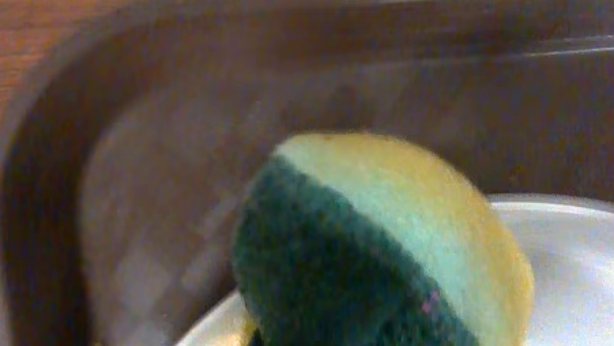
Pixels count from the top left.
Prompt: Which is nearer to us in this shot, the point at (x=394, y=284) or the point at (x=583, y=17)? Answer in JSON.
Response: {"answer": "point at (x=394, y=284)"}

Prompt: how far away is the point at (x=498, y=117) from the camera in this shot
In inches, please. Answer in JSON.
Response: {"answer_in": 4.6}

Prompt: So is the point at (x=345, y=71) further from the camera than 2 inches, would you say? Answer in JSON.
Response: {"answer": true}

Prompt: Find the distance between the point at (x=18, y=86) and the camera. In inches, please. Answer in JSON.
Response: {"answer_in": 4.2}

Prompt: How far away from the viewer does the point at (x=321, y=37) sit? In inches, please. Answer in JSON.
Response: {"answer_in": 4.4}

